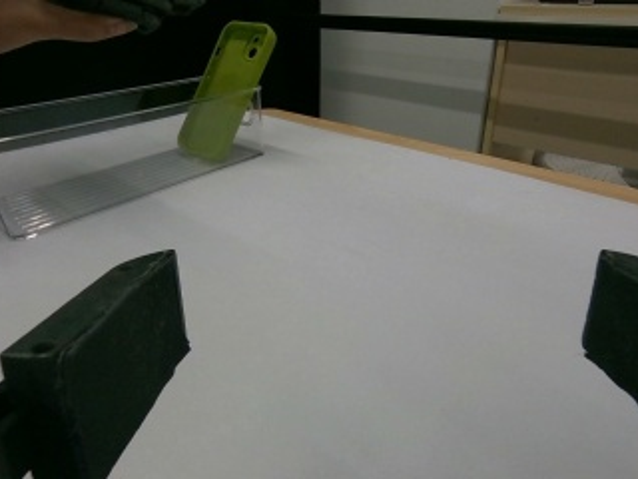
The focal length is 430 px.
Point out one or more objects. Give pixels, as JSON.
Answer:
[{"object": "green phone case", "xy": [224, 90]}, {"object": "clear plastic tray", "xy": [70, 110]}]

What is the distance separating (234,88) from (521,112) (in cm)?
121.3

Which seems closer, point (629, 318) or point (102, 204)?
point (629, 318)

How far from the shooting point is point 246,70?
0.464 meters

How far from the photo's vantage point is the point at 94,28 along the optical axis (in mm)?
359

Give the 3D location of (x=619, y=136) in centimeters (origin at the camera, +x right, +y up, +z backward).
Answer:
(88.8, 30.4, -122.3)

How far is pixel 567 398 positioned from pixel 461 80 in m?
1.445

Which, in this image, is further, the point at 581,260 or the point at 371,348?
the point at 581,260

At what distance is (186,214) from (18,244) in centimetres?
12.0

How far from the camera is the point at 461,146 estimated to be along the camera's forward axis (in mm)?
1534

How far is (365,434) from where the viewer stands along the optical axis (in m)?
0.179

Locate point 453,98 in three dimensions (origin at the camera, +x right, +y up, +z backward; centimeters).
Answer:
(47.1, 49.1, -148.5)

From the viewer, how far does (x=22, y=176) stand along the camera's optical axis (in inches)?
12.80

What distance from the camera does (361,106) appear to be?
176.1 cm

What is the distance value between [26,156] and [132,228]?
0.086 m

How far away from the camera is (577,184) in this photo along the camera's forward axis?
1.480 ft

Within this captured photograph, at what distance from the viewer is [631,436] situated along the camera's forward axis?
0.171m

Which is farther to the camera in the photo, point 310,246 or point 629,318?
point 310,246
